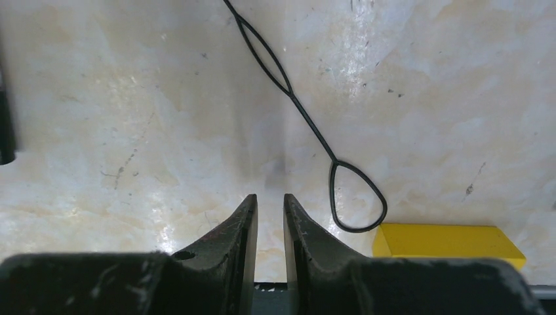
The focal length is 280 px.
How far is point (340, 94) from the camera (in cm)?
13.3
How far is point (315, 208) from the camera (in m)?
0.169
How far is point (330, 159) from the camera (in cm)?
15.1
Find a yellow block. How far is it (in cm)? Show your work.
Location: (406, 241)
Edges: (376, 236), (517, 249)
Apparent span = √((517 - 376)² + (249 - 236)²) = 142 px
True span ≈ 7.8 cm
Distance from the camera = focal length · true span / apparent span = 280 · 7.8 / 142 = 15.4 cm
